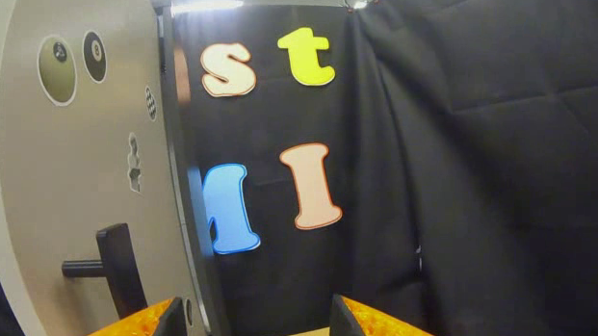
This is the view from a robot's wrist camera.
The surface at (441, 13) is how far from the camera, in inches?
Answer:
Roughly 33 inches from the viewpoint.
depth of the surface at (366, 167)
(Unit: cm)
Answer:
105 centimeters.
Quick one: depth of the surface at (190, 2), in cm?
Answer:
The depth is 103 centimeters.
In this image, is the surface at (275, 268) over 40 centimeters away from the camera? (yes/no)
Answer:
yes
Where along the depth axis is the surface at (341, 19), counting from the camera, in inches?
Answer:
Roughly 47 inches from the viewpoint.
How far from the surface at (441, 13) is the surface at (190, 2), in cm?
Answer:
It's about 94 centimeters.
